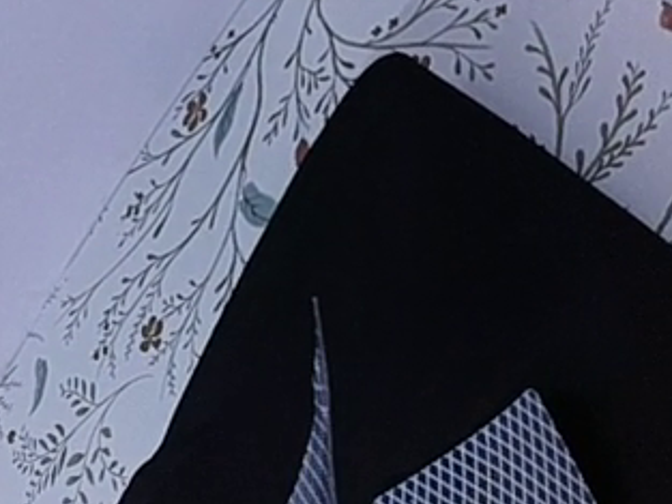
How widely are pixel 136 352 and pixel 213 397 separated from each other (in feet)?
0.212

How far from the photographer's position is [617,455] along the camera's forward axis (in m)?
0.141

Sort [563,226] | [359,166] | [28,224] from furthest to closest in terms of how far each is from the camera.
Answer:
[28,224], [359,166], [563,226]

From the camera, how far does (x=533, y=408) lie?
15.4cm

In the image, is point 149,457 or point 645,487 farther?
point 149,457

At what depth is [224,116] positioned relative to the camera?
281 mm

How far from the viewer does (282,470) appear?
209mm

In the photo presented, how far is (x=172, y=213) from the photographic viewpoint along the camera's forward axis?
288mm

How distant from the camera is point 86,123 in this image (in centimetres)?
29.5

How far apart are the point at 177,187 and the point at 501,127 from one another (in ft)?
0.508

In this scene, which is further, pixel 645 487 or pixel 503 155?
pixel 503 155

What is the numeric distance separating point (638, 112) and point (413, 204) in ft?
0.208

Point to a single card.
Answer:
(310, 477)

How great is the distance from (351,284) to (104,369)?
0.473ft

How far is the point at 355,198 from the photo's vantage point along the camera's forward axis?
20.4 cm

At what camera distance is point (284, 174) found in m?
0.251

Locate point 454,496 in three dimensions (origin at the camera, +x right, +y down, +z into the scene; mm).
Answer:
(27, 57, 164)

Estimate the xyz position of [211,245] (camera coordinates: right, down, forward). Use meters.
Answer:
(-0.046, -0.002, 0.268)
